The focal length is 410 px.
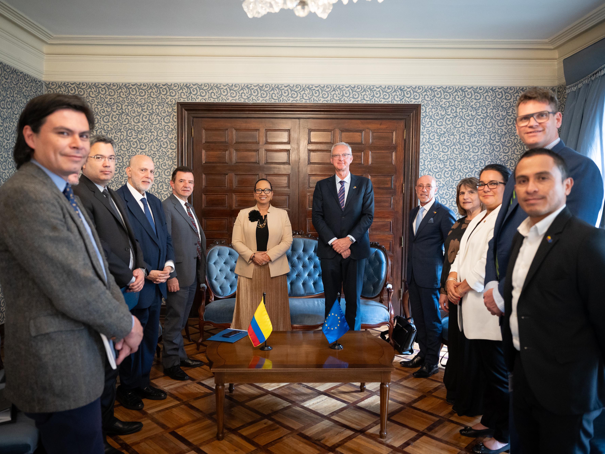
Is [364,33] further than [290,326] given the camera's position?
Yes

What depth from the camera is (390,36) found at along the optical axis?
4691 millimetres

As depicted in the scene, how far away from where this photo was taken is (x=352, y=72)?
4.92m

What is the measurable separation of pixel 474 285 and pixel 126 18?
4.21 m

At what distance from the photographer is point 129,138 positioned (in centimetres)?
492

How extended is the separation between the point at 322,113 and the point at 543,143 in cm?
325

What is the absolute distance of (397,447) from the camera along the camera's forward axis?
2354 mm

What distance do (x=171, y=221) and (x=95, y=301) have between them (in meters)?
2.24

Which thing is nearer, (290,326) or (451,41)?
(290,326)

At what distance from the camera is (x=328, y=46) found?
4.84 m

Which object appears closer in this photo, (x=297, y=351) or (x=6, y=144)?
(x=297, y=351)

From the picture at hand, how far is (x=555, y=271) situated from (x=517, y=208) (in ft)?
1.88

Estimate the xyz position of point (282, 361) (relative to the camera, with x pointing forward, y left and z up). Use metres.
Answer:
(2.48, 0.13, -0.82)

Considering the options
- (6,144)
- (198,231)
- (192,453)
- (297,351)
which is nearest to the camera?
(192,453)

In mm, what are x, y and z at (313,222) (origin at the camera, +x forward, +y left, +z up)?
(3716, -100, 37)

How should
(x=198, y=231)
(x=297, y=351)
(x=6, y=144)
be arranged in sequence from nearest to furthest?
(x=297, y=351)
(x=198, y=231)
(x=6, y=144)

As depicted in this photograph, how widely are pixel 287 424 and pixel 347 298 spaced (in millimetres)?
1313

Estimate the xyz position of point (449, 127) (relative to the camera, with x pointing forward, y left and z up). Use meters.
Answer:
(5.03, -1.79, 1.22)

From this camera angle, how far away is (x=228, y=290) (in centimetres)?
441

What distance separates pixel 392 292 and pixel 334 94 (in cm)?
242

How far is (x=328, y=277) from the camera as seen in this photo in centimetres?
361

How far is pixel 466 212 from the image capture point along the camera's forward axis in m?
2.98

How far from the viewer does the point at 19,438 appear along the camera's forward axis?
5.38ft
